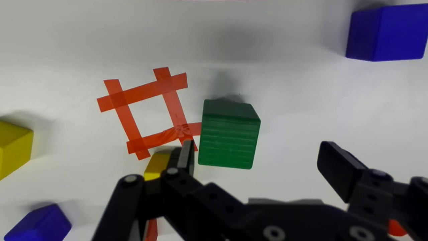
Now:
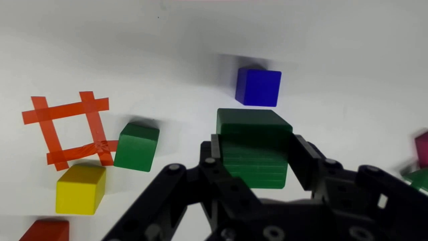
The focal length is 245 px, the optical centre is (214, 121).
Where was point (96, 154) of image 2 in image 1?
[177, 140]
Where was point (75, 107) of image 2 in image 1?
[150, 88]
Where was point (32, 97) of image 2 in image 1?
[105, 81]
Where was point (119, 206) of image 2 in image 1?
hidden
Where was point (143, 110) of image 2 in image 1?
[227, 84]
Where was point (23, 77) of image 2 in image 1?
[93, 59]
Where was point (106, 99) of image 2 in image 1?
[183, 74]
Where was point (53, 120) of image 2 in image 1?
[129, 105]
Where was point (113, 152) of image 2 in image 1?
[195, 136]
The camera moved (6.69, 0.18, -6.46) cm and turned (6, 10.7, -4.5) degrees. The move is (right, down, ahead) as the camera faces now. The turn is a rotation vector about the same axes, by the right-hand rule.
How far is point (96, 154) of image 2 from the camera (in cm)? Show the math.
In image 1: (177, 140)
Lens distortion: small
Corrected for the turn = (177, 140) rotated by (-6, -10.7, 4.5) degrees = (125, 163)
Parallax in x = 125 - 96 = 29 px
Pixels from centre = 125 - 214 = -89 px
Depth = (focal length * move right - pixels from centre * move ahead) / parallax = (245 * 6.69 - (-89) * (-6.46)) / 29 = (1639.05 - 574.94) / 29 = 1064.11 / 29 = 36.7 cm
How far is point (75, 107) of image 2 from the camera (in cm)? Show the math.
In image 1: (150, 88)
Lens distortion: small
Corrected for the turn = (150, 88) rotated by (-6, -10.7, 4.5) degrees = (101, 105)
Parallax in x = 101 - 75 = 26 px
Pixels from centre = 101 - 214 = -113 px
Depth = (focal length * move right - pixels from centre * move ahead) / parallax = (245 * 6.69 - (-113) * (-6.46)) / 26 = (1639.05 - 729.98) / 26 = 909.07 / 26 = 35.0 cm
